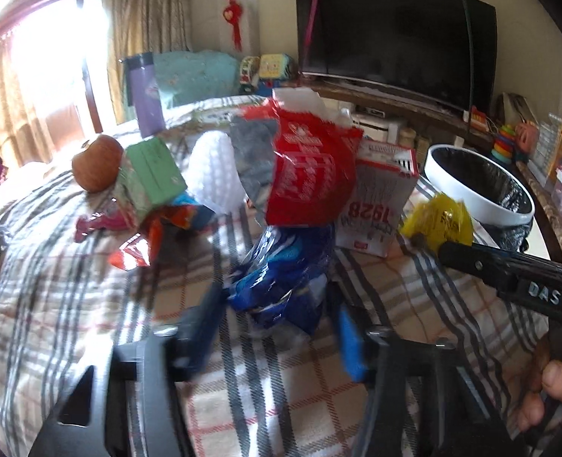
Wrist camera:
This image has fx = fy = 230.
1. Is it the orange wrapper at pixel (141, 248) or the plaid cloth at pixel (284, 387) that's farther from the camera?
orange wrapper
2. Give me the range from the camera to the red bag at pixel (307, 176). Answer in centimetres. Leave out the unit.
9.7
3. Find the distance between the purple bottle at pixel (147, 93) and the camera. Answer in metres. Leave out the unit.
0.352
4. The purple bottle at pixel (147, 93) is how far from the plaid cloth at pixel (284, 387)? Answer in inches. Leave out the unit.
20.2
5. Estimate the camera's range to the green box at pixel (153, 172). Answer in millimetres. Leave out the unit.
138
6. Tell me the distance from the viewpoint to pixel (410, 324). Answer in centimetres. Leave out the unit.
12.8
